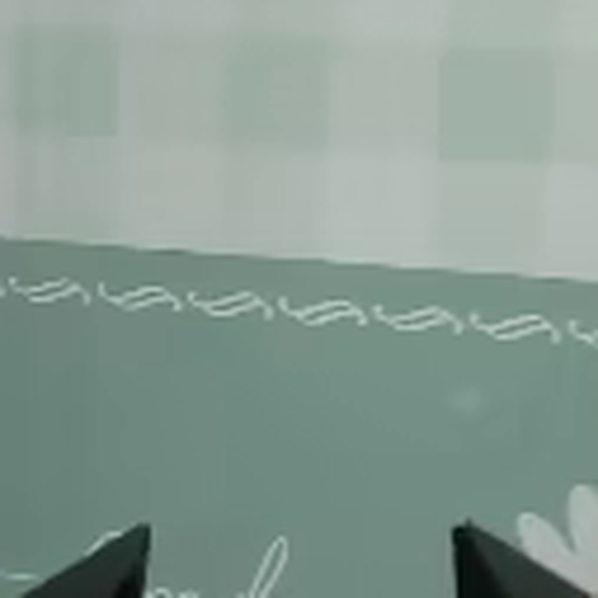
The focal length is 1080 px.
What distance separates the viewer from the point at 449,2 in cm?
39.7

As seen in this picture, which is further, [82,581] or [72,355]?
[72,355]

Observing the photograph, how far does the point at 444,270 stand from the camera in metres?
0.404

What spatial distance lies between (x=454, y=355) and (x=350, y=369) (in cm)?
3.9

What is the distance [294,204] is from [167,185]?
4.9 centimetres

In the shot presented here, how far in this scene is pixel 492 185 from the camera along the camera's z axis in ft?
1.311

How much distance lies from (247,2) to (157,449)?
0.568 feet

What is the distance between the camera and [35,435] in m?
0.425

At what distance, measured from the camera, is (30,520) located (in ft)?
1.400

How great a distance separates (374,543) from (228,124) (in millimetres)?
169

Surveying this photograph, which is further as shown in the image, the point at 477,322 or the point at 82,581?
the point at 477,322

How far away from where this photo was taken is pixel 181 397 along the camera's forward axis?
41.7 cm

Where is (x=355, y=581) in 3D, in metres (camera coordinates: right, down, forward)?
(0.022, 0.109, 0.411)

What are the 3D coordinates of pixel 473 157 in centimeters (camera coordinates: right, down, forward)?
(6.4, -5.2, 40.0)

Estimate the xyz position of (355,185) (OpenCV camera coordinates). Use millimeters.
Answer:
(21, -42, 406)

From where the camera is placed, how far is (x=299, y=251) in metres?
0.410

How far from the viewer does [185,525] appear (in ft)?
1.373

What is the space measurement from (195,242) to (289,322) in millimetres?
47

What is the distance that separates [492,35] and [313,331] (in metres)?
0.127

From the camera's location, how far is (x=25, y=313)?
1.388 feet
